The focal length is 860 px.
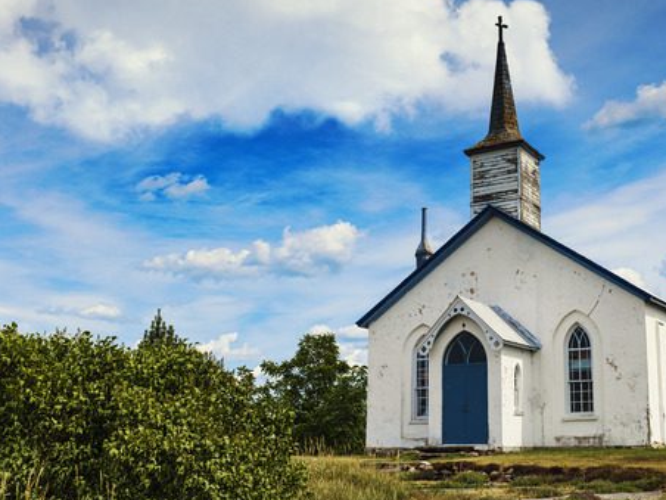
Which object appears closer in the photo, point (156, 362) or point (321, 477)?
point (156, 362)

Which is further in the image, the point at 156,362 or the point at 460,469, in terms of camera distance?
the point at 460,469

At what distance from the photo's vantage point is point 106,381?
31.4 feet

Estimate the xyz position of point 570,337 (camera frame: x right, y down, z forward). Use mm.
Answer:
(7219, 2644, 25685)

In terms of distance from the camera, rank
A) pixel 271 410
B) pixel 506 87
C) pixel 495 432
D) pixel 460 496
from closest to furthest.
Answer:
pixel 271 410 < pixel 460 496 < pixel 495 432 < pixel 506 87

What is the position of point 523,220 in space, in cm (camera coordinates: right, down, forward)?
(644, -99, 2868)

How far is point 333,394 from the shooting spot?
119 feet

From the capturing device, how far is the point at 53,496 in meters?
9.17

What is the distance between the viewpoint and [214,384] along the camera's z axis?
34.5 feet

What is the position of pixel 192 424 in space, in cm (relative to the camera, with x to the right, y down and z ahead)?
(-147, 183, 929)

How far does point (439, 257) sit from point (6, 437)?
66.5 ft

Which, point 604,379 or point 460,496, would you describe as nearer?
point 460,496

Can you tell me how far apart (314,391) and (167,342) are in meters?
26.4

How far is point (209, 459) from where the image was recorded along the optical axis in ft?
29.5

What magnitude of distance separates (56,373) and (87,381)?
35 centimetres

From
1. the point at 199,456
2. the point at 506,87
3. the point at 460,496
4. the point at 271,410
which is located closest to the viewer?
the point at 199,456

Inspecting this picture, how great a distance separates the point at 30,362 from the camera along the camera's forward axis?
9761 millimetres

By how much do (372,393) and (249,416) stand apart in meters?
18.5

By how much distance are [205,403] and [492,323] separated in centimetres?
1576

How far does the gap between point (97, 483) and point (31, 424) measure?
3.22ft

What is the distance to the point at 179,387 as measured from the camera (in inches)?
402

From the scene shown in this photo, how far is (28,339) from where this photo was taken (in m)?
10.2

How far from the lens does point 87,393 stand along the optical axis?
943cm
